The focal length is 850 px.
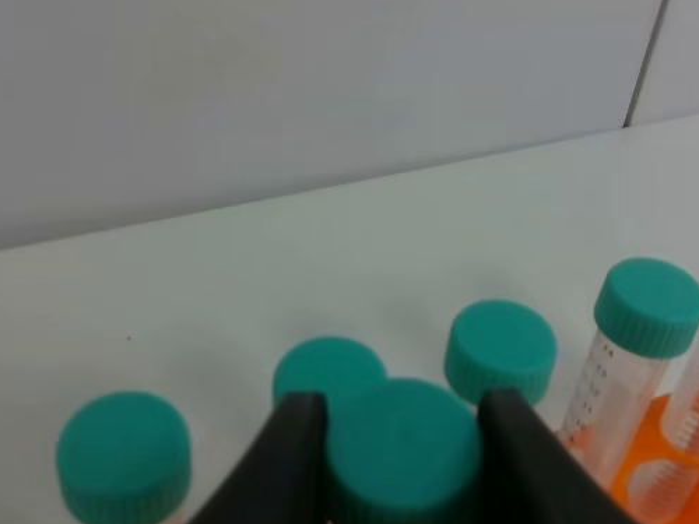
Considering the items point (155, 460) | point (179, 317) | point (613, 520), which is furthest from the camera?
point (179, 317)

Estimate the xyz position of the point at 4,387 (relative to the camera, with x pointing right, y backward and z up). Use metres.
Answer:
(-0.124, -0.313, -0.045)

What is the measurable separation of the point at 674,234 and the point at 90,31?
27.6 centimetres

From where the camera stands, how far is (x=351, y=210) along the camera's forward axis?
0.41 m

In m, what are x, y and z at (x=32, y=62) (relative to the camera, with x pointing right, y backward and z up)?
(-0.118, -0.322, 0.075)

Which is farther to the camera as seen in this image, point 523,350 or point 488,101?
point 488,101

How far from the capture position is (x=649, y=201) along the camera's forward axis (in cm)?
42.5

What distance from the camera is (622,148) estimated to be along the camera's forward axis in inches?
18.20

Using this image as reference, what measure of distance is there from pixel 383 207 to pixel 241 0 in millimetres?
121

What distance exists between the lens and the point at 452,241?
0.39 meters

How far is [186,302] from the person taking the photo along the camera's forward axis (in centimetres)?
35.1

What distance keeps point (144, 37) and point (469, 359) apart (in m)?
0.22

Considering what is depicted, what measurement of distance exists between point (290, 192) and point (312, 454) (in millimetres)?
322

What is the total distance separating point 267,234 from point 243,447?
0.12 m

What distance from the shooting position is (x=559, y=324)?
0.35m

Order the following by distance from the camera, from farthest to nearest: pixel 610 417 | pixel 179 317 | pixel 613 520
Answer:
pixel 179 317 → pixel 610 417 → pixel 613 520

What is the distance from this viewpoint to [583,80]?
0.44 m

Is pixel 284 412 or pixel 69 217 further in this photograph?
pixel 69 217

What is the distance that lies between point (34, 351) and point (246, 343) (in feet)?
0.26

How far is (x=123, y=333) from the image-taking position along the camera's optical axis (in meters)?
0.34

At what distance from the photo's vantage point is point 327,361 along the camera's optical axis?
158 millimetres

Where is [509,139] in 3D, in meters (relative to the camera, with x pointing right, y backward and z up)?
(0.085, -0.448, 0.066)
